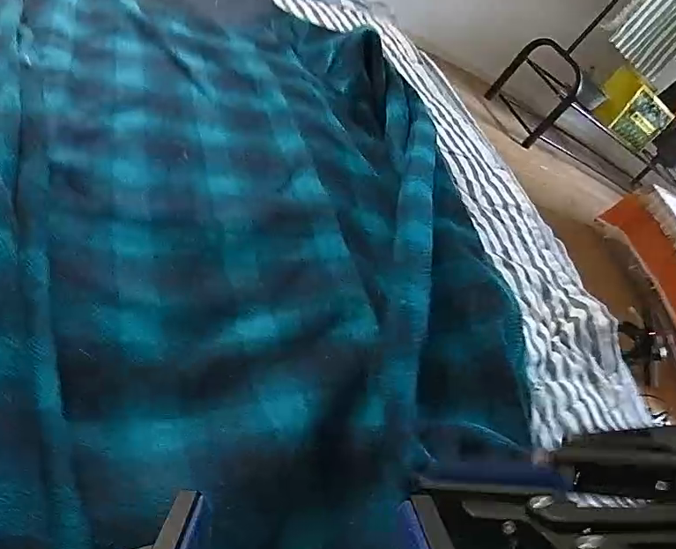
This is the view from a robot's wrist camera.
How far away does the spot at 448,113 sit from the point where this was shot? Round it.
approx. 62 centimetres

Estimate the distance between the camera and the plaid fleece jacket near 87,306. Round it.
approx. 21 centimetres

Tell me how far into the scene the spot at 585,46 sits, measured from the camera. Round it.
approx. 198 centimetres

